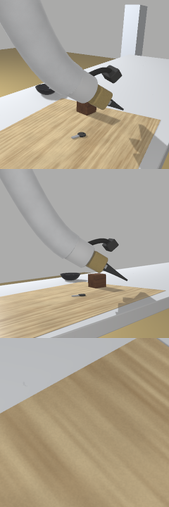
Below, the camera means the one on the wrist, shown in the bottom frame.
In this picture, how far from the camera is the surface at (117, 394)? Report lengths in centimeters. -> ~16.5 cm
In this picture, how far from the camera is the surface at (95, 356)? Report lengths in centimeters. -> ~17.8 cm
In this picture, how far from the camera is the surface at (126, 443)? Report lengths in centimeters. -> ~15.1 cm
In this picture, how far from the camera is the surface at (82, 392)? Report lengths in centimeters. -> ~16.4 cm
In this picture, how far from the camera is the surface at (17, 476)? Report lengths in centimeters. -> ~14.0 cm
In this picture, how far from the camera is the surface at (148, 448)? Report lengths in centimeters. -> ~15.1 cm
